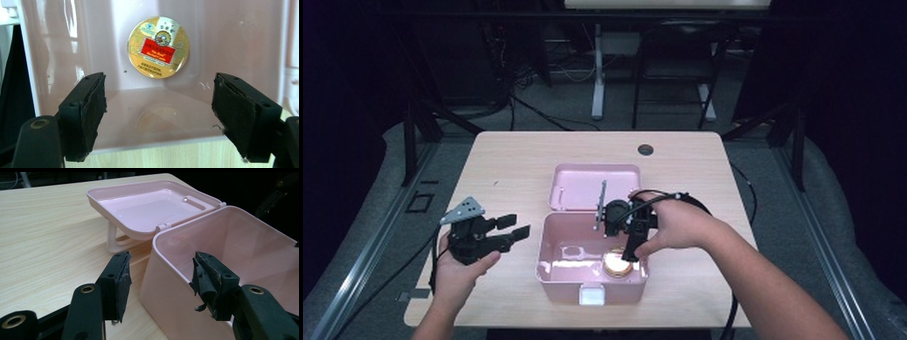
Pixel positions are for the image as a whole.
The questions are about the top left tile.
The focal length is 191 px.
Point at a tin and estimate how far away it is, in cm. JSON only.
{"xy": [158, 47], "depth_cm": 21.3}
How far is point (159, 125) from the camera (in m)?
0.14
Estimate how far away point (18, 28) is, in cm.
27.6
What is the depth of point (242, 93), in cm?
7.8
